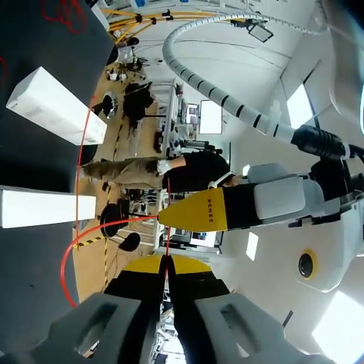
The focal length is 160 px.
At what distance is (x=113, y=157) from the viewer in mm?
2038

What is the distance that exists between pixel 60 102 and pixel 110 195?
1990 mm

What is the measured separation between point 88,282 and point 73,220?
6.105 feet

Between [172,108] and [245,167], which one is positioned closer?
[172,108]

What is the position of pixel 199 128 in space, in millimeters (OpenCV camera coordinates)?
(287, -832, 2393)

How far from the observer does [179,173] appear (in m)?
1.323

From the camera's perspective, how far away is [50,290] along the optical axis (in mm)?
273

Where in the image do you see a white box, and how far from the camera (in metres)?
(35, 207), 0.191 metres

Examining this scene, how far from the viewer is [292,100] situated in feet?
6.230

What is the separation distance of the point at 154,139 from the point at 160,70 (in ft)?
5.558

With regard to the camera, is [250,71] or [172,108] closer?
[172,108]

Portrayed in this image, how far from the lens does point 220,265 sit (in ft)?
13.921

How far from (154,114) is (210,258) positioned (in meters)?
4.164

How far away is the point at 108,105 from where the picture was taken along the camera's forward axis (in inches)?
66.48

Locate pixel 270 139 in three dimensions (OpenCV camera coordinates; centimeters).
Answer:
(191.8, -91.2, 295.5)

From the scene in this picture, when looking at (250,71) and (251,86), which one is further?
(251,86)

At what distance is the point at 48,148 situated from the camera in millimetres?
305

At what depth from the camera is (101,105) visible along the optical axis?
726 mm
